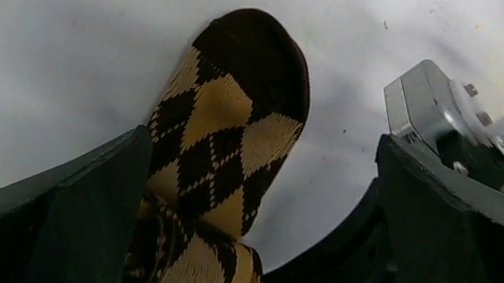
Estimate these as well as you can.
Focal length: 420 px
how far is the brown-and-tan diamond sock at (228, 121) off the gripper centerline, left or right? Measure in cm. Looks like 2.1 cm to the left.
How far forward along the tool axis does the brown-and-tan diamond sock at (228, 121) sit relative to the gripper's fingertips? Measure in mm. Roughly 43 mm.
